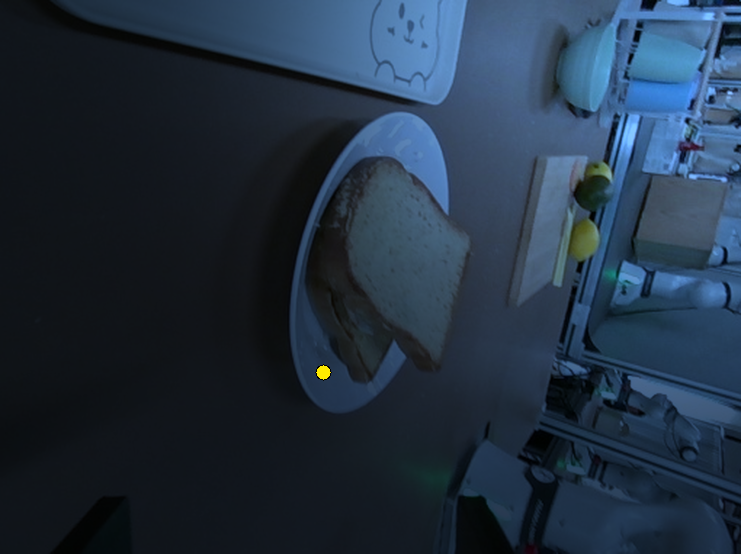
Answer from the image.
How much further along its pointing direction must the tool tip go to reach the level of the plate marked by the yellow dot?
Around 24.9 centimetres to go.
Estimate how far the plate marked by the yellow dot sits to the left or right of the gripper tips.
0.5 centimetres right.
